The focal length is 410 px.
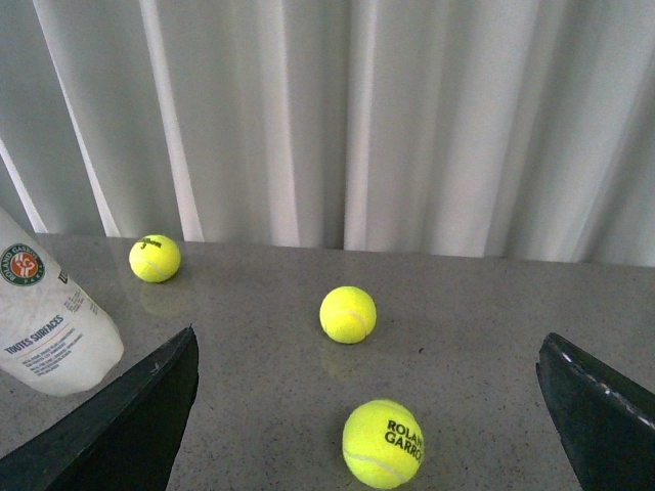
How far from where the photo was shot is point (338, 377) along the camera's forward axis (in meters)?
0.450

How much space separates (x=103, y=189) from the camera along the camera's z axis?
0.671 meters

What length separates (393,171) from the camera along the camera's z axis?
621 millimetres

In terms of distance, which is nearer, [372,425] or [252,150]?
[372,425]

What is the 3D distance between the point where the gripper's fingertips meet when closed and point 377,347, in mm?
406

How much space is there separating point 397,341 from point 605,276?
1.231 ft

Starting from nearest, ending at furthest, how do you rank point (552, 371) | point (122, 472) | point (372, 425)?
point (122, 472)
point (552, 371)
point (372, 425)

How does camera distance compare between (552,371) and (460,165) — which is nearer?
(552,371)

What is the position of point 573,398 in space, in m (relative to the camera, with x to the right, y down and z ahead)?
(0.052, 0.031, 0.085)

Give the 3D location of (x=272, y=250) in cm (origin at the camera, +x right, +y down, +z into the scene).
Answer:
(-9.4, -0.1, 69.8)

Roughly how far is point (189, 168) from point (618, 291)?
673mm

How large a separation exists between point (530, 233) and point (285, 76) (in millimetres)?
469

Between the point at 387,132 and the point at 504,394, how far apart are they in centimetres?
37.0

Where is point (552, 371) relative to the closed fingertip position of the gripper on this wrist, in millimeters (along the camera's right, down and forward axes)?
(44, 6, -7)

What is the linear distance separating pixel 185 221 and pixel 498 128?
1.691ft

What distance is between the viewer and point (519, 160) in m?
0.614

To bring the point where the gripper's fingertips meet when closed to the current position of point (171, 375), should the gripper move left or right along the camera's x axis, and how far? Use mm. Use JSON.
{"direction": "left", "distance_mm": 40}

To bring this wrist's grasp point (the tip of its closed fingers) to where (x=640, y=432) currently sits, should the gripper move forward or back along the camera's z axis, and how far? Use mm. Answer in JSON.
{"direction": "back", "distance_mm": 30}

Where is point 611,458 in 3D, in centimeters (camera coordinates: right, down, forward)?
(5.4, 4.0, 7.7)

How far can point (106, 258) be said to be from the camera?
66.8 centimetres

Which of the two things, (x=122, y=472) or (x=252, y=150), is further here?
(x=252, y=150)

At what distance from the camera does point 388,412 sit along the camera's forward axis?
1.074ft

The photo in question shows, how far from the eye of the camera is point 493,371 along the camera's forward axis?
459 mm

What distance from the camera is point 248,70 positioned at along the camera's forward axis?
0.570 meters

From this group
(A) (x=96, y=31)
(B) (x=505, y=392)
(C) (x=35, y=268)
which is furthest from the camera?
(A) (x=96, y=31)

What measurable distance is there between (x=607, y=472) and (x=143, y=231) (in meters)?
0.777

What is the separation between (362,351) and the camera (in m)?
0.486
